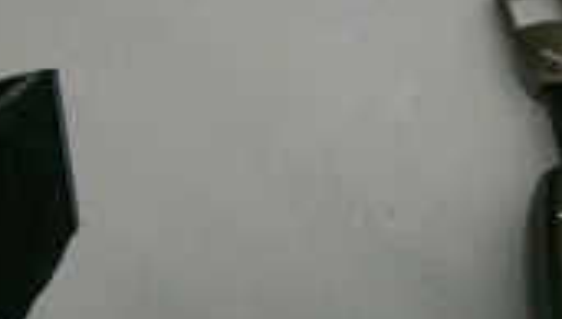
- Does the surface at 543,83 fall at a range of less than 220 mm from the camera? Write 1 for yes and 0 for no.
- 1
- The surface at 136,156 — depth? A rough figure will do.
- 184 mm
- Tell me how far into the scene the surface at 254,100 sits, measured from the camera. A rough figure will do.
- 188 mm
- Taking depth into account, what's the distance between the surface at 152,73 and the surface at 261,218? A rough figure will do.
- 58 mm
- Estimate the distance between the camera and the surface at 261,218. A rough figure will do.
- 168 mm
